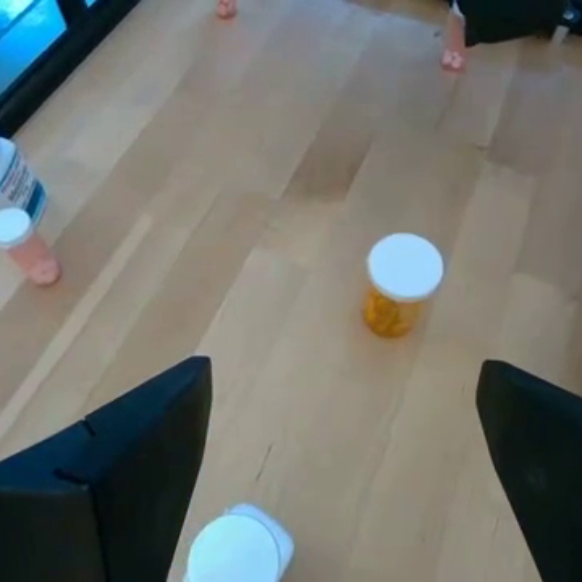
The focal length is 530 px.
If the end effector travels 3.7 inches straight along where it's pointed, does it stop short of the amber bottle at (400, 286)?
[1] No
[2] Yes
[2] Yes

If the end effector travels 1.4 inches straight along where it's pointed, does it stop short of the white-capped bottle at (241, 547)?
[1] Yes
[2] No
[1] Yes

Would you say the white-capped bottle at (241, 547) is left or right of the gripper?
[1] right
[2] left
[2] left

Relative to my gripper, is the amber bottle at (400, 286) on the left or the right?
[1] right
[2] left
[1] right

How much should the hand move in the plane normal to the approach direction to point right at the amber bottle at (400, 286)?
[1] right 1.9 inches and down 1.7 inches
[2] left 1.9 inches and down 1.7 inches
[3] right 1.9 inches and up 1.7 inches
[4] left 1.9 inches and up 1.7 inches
[1] right 1.9 inches and down 1.7 inches

